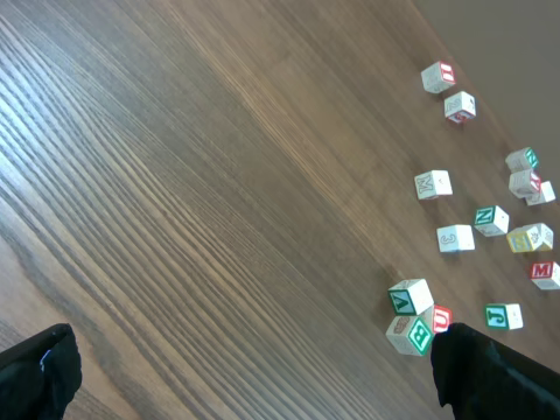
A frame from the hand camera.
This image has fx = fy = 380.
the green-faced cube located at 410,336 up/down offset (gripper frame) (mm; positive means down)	208
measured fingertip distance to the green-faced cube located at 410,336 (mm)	333
